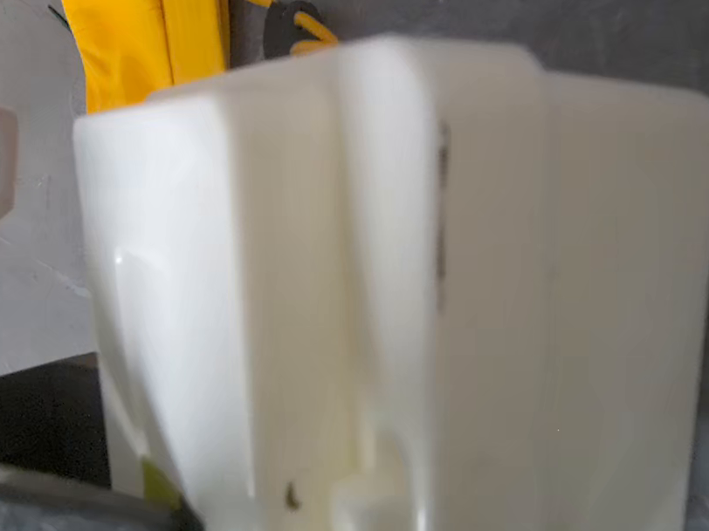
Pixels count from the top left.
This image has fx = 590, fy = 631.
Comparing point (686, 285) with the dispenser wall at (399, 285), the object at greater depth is point (686, 285).
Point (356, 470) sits 7.5 cm from the camera.
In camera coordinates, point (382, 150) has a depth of 6.2 cm.
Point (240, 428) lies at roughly 7.2 cm from the camera.
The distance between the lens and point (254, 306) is 6.7 cm.
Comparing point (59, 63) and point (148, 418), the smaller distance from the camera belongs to point (148, 418).
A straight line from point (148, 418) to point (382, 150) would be 6.4 cm long.
